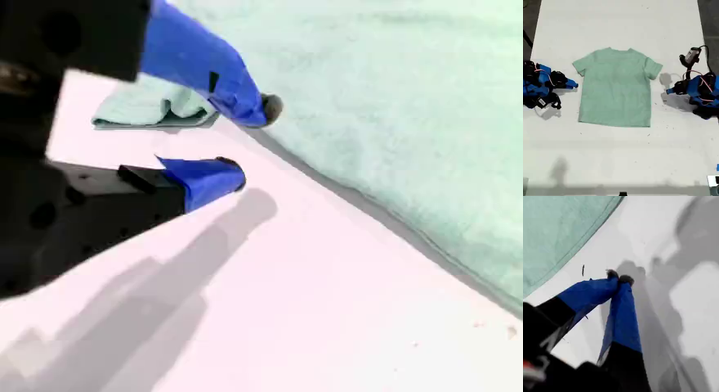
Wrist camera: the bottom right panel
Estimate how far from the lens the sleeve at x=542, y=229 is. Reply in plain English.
About 249 mm.

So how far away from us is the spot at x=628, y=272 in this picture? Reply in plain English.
I'd estimate 199 mm.

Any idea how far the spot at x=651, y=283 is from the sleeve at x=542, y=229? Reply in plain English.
My estimate is 148 mm.

